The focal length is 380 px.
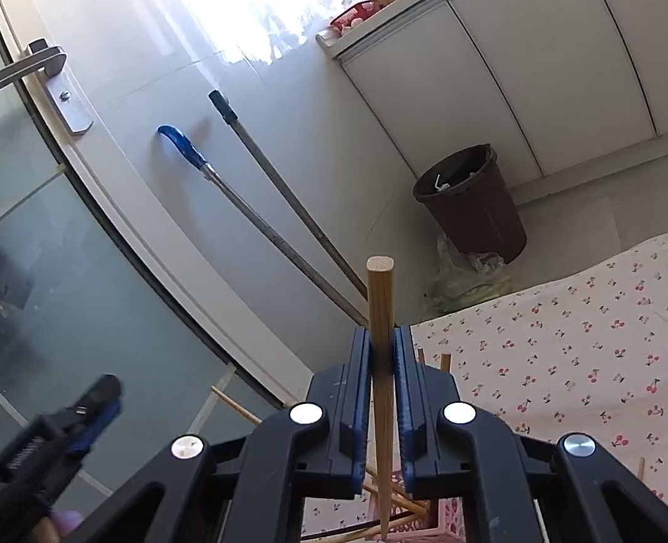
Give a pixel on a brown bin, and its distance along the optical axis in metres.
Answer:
(472, 201), 0.925 metres

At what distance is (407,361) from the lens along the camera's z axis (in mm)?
99

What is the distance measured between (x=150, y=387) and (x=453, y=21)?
109.1cm

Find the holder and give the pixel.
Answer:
(435, 522)

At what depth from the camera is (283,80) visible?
912mm

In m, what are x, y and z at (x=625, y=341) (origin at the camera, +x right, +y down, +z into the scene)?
(0.329, 0.089, 0.342)

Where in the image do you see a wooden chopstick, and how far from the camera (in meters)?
[382, 325], 0.108 meters

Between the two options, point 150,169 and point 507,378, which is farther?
point 150,169

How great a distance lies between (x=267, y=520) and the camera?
5.3 centimetres

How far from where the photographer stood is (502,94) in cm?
94.3

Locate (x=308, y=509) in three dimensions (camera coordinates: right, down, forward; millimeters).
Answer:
(-46, 340, 474)

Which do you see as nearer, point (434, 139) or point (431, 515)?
point (431, 515)

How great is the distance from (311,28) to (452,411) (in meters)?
1.27

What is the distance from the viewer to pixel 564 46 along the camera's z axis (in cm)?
76.1

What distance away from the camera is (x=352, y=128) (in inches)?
42.37

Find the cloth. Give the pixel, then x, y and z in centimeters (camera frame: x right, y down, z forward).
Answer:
(640, 363), at (32.6, 10.8, 30.9)

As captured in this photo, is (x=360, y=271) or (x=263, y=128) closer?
(x=263, y=128)

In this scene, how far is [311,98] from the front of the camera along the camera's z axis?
978 mm

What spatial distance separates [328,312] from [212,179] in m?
0.37

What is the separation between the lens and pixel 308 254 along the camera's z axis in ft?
2.75

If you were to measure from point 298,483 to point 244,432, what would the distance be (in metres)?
0.50
